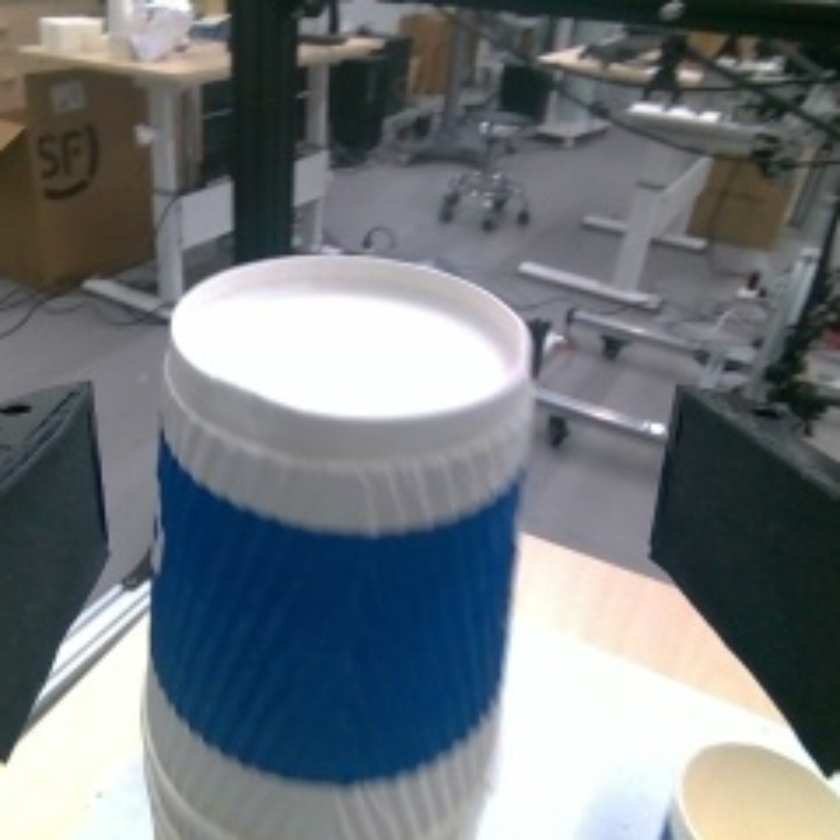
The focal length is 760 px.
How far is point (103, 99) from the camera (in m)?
2.286
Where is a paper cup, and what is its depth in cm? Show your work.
Location: (750, 796)
Edge pixels: (677, 791), (834, 791)
Apparent size = 834 - 677 = 157 px
Actual size ~ 7.3 cm
Depth = focal length * actual size / apparent size = 760 * 7.3 / 157 = 35.3 cm
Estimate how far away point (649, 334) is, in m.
2.229
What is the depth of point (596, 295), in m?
2.585
